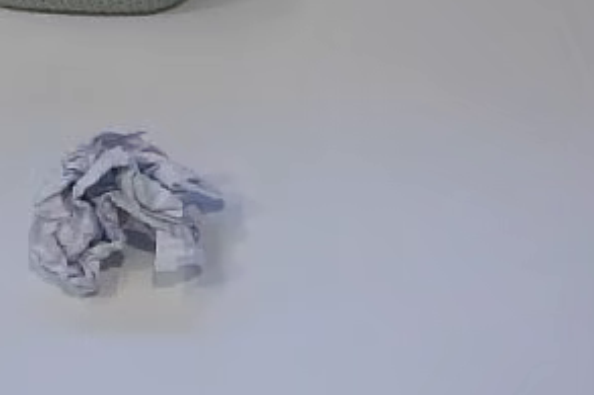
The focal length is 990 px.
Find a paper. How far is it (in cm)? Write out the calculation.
Position in the image: (118, 193)
Edge pixels: (79, 294), (170, 158)
Span in pixels = sqrt((170 - 79)^2 + (294 - 158)^2) = 164 px
Physical span ≈ 6.7 cm
Depth = focal length * physical span / span in pixels = 990 * 6.7 / 164 = 40.4 cm
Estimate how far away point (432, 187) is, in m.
0.45
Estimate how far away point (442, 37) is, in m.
0.52
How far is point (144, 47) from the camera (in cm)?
51.0
